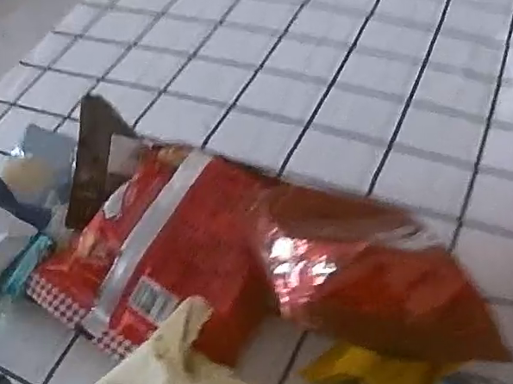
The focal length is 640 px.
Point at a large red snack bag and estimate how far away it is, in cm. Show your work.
Position in the image: (170, 238)
Endpoints: (112, 350), (234, 165)
Span in the image = sqrt((234 - 112)^2 + (350 - 165)^2) = 222 px
Real span ≈ 9.6 cm
Depth = focal length * real span / span in the image = 640 * 9.6 / 222 = 27.7 cm
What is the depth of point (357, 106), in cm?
35.0
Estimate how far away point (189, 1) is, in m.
0.443
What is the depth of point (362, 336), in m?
0.200
